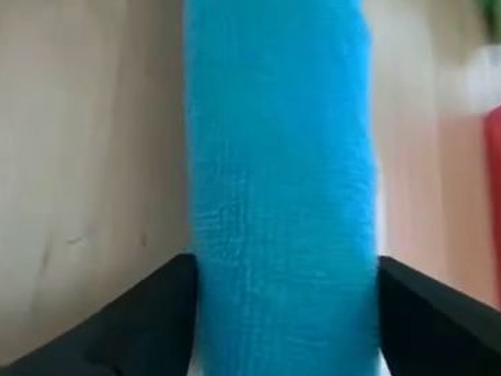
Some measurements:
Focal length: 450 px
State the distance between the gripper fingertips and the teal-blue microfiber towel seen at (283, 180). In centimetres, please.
3
